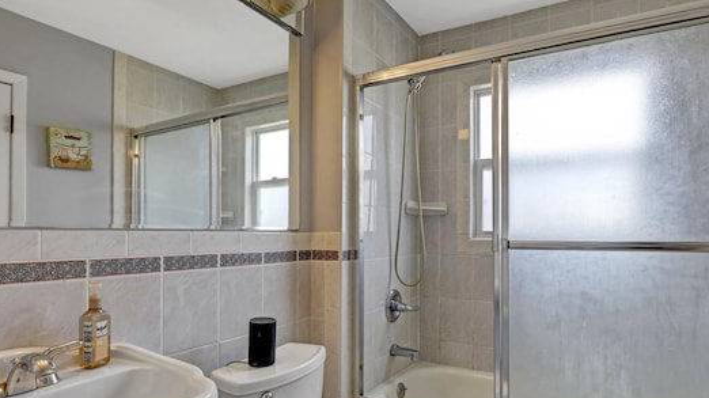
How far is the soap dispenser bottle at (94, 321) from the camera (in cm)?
100.6
